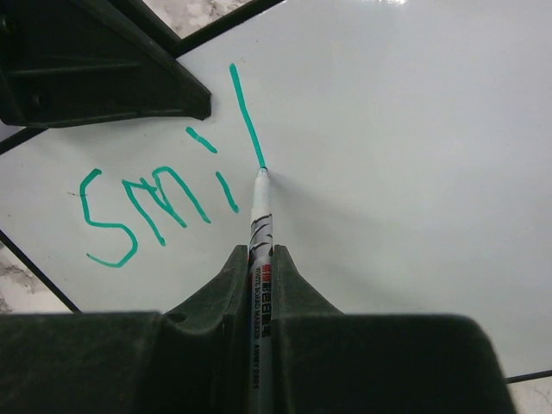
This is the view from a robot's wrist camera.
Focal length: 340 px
distance camera the white marker @ column 260, row 216
Answer in cm.
Roughly 15.4cm
I need the actual distance from the white marker @ column 260, row 216 to the letters @ column 164, row 203, not the on-screen one. Answer in cm.
Roughly 6.8cm
What's the distance between the point at column 182, row 280 and the point at column 468, row 59? Answer in cm.
Roughly 19.8cm
Which of the letters @ column 164, row 203 and the point at column 244, row 347 is at the greater distance from the camera?
The letters @ column 164, row 203
The point at column 468, row 59 is it farther from camera than the point at column 261, row 295?
Yep
Quick one: depth of the point at column 185, row 236? Answer in cm.
Roughly 20.2cm
